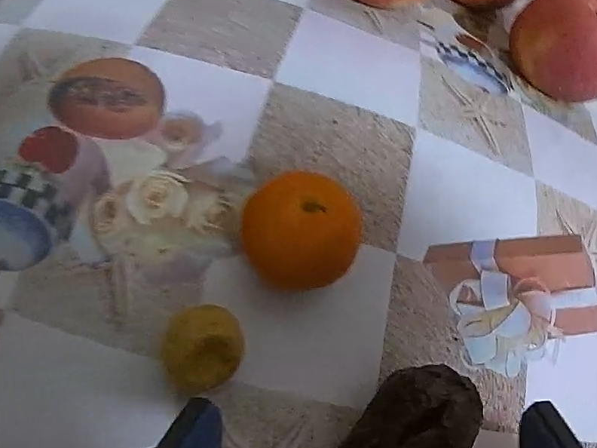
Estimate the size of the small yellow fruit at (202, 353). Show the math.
True size ~ 2.5 cm
Edge pixels: (186, 308), (216, 388)
Apparent size = sqrt((216 - 186)**2 + (388 - 308)**2) = 85 px
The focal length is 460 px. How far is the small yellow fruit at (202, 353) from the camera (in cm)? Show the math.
Distance = focal length * true size / apparent size = 460 * 2.5 / 85 = 13.5 cm
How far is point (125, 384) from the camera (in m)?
0.13
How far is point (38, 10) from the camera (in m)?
0.15
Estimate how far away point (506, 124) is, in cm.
23.2
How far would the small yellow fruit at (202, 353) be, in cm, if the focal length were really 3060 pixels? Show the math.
Distance = focal length * true size / apparent size = 3060 * 2.5 / 85 = 90.0 cm
